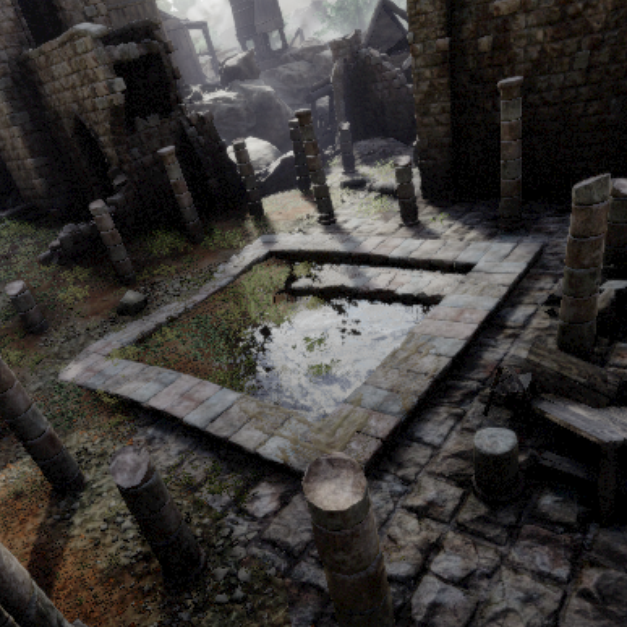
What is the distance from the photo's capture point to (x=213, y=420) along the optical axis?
32.7ft

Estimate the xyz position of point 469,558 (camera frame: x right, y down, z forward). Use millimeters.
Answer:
(2088, 3290, 6607)

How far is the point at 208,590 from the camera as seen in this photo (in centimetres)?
681

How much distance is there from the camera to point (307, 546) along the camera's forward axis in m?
7.29

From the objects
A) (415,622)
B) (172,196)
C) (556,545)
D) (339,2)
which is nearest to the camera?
(415,622)

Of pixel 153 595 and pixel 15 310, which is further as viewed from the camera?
pixel 15 310

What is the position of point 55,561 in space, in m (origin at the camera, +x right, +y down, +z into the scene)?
(-4.13, 3.96, 7.63)

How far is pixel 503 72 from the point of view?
58.0 feet

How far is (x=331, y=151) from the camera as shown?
30.7 meters

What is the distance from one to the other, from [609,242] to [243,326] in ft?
29.7

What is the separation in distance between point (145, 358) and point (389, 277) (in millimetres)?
7414

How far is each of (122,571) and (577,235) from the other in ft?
28.9

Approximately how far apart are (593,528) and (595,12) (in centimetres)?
1472

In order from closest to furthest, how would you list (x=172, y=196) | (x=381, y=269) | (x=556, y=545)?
1. (x=556, y=545)
2. (x=381, y=269)
3. (x=172, y=196)

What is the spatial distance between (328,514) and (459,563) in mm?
3904

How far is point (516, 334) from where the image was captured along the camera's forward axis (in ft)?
36.5

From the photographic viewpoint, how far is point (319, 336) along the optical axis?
13.2m

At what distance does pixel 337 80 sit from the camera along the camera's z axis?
3068 centimetres

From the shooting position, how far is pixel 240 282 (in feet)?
55.1

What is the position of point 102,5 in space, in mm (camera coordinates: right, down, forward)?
(-9033, -12848, 24098)

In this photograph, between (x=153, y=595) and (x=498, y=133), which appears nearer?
(x=153, y=595)

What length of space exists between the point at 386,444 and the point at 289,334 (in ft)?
19.0

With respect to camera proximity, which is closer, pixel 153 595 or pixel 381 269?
pixel 153 595
